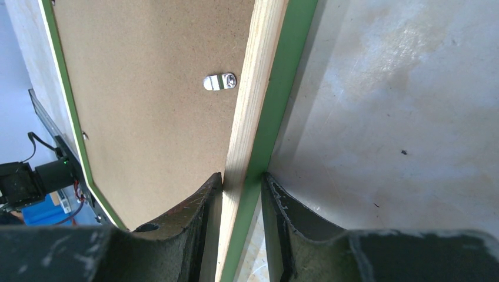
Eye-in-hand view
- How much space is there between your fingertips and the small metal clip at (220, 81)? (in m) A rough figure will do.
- 0.06m in a straight line.
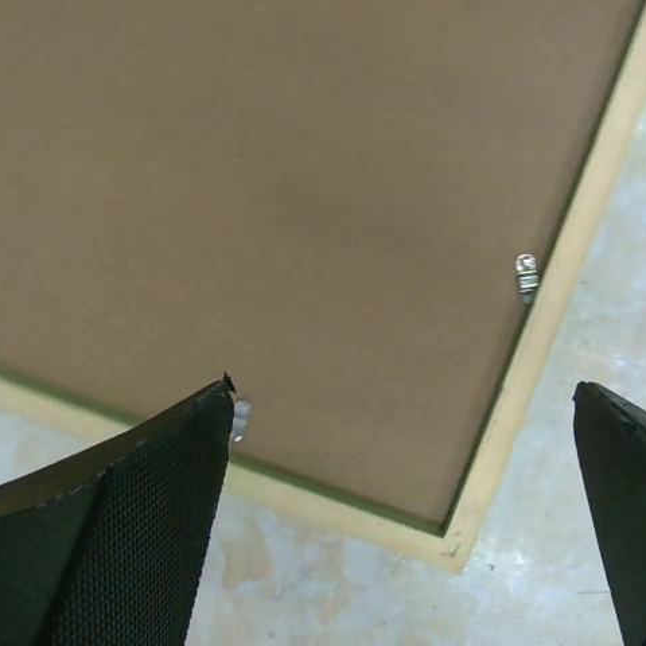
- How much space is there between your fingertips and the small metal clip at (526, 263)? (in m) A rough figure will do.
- 0.15m in a straight line.
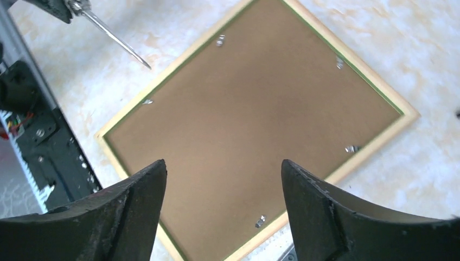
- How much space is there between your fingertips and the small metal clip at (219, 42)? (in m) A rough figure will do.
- 0.33m in a straight line.
